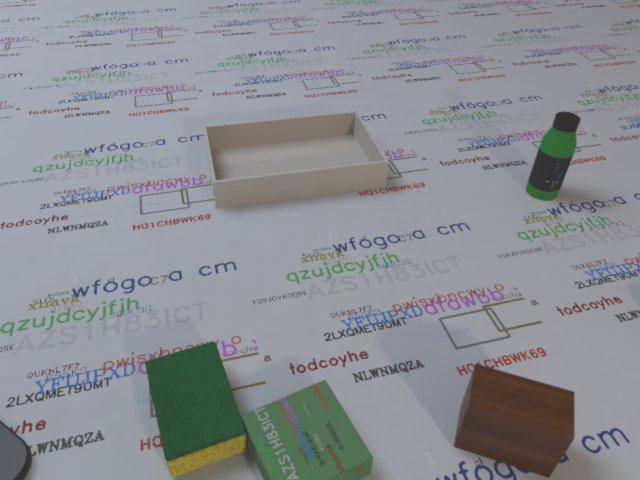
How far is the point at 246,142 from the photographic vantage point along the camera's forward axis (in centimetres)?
81.7

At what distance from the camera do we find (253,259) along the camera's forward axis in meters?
0.64

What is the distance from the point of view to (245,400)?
0.50 m

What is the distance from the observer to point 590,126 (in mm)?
898

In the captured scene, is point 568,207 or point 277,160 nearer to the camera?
point 568,207

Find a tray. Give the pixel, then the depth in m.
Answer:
(292, 153), 0.808 m

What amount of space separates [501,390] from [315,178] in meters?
0.38

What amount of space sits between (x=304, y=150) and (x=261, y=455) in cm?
49.2

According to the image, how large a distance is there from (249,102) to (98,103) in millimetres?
252

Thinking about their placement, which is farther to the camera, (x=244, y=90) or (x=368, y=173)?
(x=244, y=90)

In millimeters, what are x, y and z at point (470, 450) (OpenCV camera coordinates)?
(127, 178, 461)

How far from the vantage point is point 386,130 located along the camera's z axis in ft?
2.86

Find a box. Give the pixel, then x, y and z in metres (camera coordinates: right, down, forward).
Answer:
(306, 438), at (-0.011, 0.160, 0.440)

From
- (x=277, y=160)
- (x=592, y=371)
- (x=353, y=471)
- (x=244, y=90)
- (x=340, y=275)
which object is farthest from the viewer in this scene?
(x=244, y=90)

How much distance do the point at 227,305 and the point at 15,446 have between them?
226 millimetres

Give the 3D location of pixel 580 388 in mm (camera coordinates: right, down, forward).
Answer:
(246, 140, 515)

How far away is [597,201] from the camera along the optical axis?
2.431 feet

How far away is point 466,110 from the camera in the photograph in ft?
3.05

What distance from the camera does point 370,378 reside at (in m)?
0.52
